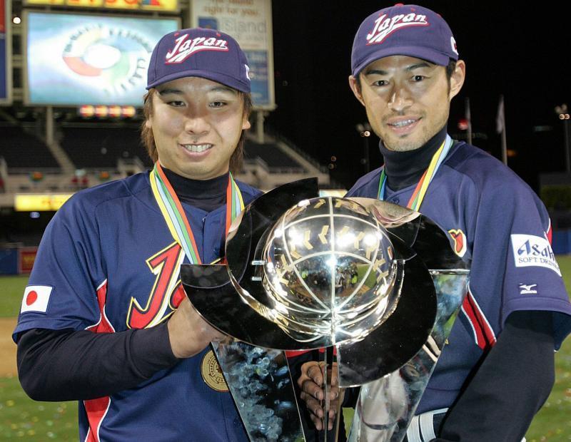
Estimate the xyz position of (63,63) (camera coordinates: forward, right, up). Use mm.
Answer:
(26234, -8760, 6229)

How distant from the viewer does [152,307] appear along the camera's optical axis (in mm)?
1611

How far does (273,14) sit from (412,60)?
3816 cm

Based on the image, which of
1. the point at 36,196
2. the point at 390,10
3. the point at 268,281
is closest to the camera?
the point at 268,281

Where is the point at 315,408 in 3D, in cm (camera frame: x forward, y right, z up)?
(147, 7, -41)

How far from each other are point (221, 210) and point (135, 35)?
26433 millimetres

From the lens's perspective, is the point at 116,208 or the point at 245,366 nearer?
the point at 245,366

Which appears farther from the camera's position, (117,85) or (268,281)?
(117,85)

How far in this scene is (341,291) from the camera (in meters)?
1.06

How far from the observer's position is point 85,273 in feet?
5.20

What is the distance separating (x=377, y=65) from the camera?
169 cm

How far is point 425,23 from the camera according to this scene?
5.37ft

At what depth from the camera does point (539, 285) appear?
131cm

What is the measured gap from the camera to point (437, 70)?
5.56 ft

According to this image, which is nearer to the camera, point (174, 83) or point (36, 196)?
point (174, 83)

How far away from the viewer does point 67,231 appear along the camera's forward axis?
1.60m

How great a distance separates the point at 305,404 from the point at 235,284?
50 cm

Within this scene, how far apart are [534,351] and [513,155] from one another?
42612 mm

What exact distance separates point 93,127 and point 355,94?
3120 centimetres

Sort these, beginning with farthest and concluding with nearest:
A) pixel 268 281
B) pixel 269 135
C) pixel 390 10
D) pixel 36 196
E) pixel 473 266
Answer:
pixel 269 135, pixel 36 196, pixel 390 10, pixel 473 266, pixel 268 281

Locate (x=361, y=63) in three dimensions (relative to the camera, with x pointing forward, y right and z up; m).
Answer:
(1.70, 0.19, 0.40)

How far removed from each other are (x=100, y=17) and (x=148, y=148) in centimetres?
2696

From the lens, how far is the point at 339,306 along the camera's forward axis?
1.08m
